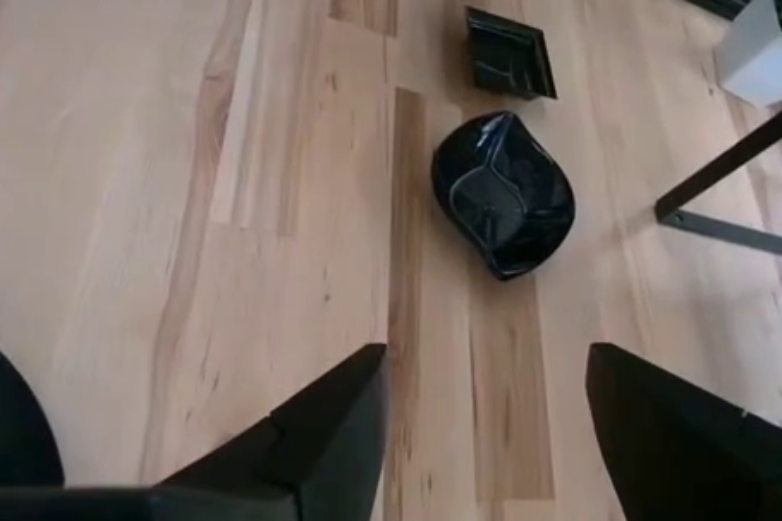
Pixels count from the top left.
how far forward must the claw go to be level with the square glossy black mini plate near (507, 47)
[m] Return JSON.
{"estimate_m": 0.311}
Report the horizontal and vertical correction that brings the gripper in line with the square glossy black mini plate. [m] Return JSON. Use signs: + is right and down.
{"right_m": 0.032, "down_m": -0.063}
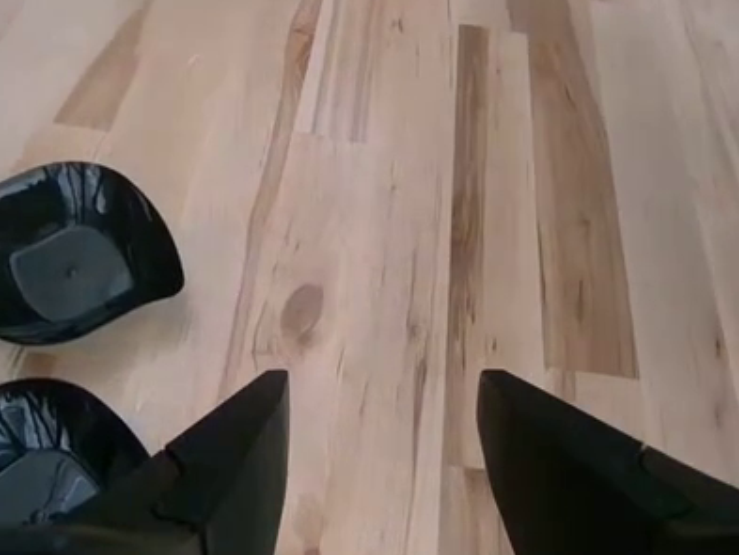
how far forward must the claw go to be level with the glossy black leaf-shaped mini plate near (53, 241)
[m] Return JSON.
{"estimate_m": 0.172}
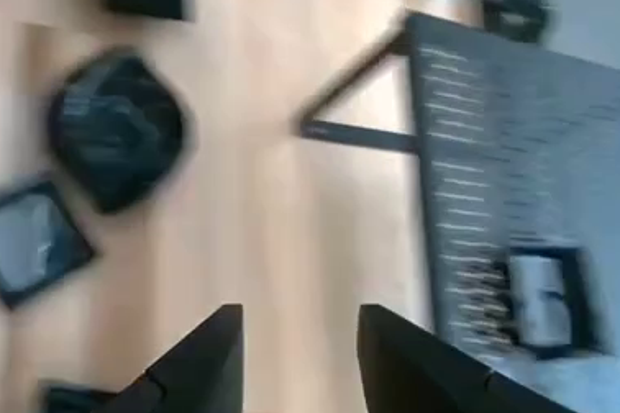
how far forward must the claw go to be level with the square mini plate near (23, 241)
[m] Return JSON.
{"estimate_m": 0.182}
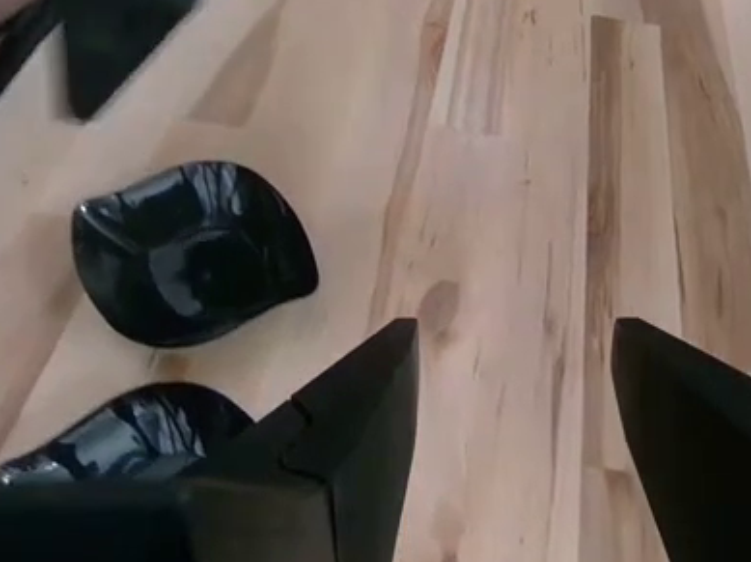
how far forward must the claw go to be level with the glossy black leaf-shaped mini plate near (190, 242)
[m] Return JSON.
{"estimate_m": 0.166}
